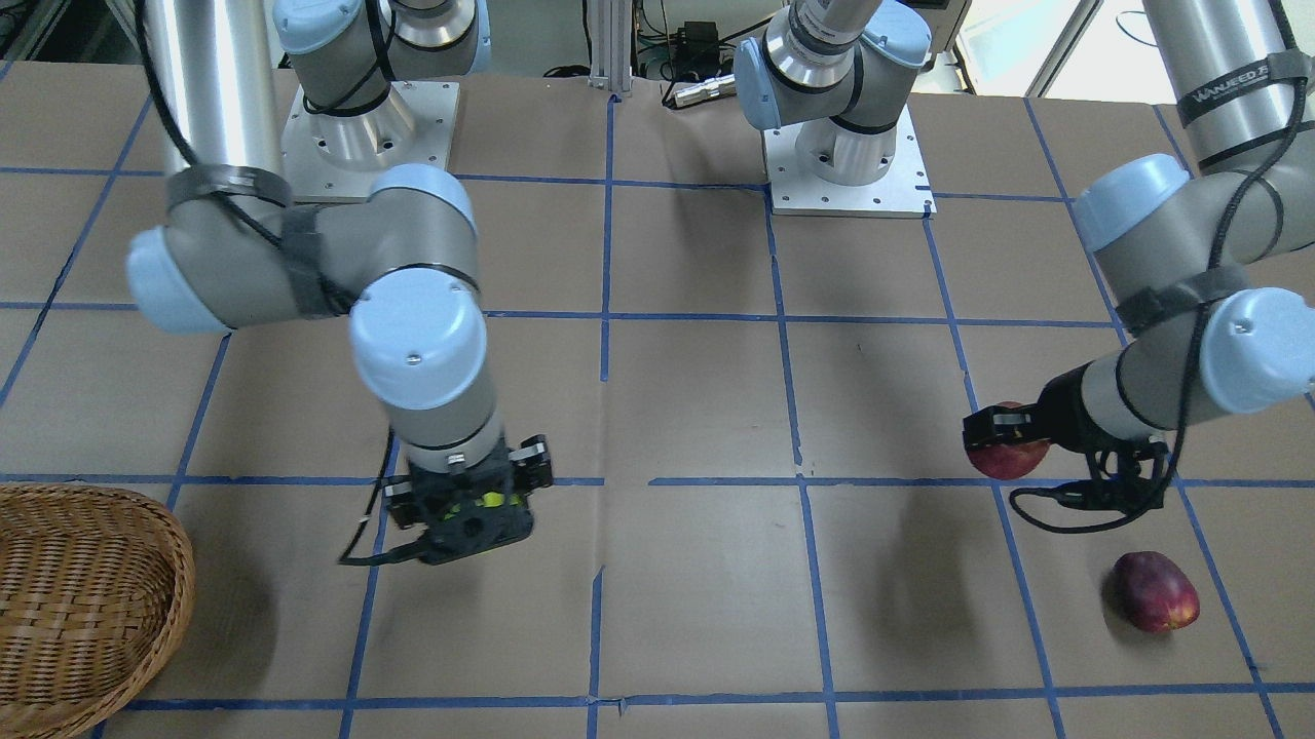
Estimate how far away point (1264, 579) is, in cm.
83.1
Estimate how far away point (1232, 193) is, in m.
0.51
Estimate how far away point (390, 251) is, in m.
0.48
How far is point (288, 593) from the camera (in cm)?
77.2
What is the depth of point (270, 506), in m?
0.82
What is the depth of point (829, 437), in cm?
89.9
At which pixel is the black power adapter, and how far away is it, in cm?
(697, 43), 221.9 cm
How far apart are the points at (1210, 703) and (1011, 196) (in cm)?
72.4
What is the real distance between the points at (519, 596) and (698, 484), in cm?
24.0
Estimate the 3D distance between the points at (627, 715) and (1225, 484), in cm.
78.9
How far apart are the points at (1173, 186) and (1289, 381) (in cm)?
15.1
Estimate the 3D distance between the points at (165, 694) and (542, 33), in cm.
213.1
